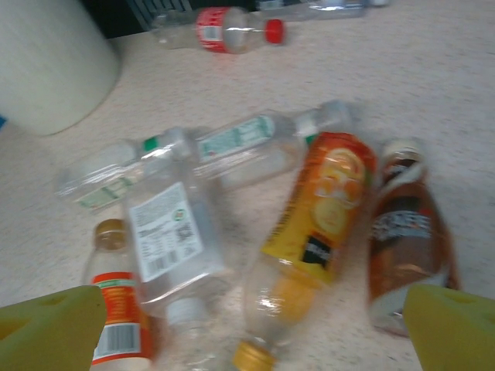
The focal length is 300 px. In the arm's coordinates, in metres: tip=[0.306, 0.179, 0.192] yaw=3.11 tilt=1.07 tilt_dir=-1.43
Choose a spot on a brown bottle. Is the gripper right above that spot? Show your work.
Brown bottle: at (410, 253)
Where the gripper would land: (322, 351)
Gap right in the image ~ 0.071 m
Gap up in the image ~ 0.051 m
Image right, in the arm's axes = (cos(yaw), sin(yaw)) = (cos(3.11), sin(3.11)) = (-1.000, 0.032)
Image up, in the arm's axes = (-sin(yaw), cos(yaw)) = (-0.032, -1.000)
Move = gap right * image right + gap up * image up = 0.071 * (-1.000, 0.032) + 0.051 * (-0.032, -1.000) = (-0.073, -0.049) m
Goal = tip + move = (0.306, 0.179) + (-0.073, -0.049) = (0.233, 0.130) m
Distance to move = sqrt((-0.073)**2 + (-0.049)**2) = 0.088 m
Lined up (within 0.02 m)? 0.088 >= 0.02, so no
